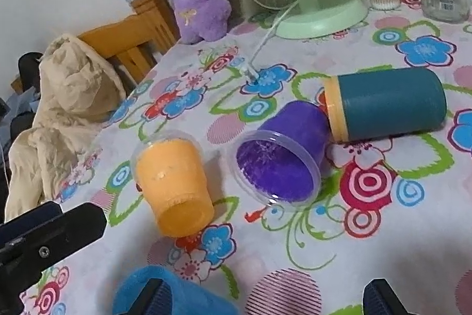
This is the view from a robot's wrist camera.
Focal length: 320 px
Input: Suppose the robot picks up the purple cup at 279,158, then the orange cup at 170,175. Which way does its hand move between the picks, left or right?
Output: left
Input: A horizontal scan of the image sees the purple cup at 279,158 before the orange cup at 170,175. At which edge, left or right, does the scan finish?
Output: left
